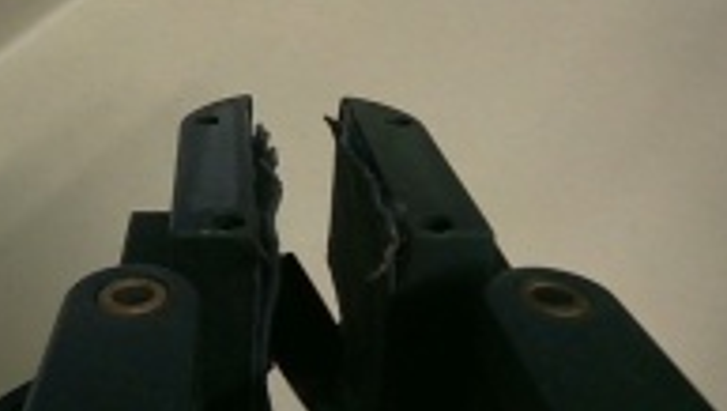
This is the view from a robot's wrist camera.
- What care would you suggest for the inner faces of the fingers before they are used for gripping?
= Trim or replace the frayed lining.
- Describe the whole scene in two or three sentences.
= Two dark gripper fingers reach up from the bottom of the view, with a gap between them and ragged material along their inner faces. Each side has a brass-coloured ring near its base. Behind them is a plain beige surface, and nothing is being held.
- Looking at this photo, what's the depth of point x=551, y=133 in cm? Leave out the unit.
= 21.4
- How far away does point x=141, y=156 sit from the point where this was shot in cm? Leave out the unit.
= 16.1
- What's the camera's distance to point x=551, y=122 in cm? Leave out the unit.
= 21.6
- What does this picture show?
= It shows the open, dark jaws of a gripper against a plain, pale beige background.
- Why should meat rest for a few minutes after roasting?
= Resting helps the meat hold on to its juices when it is cut.
- How far from the camera would you say the point at x=322, y=390 is in cm? Leave out the unit.
= 9.7
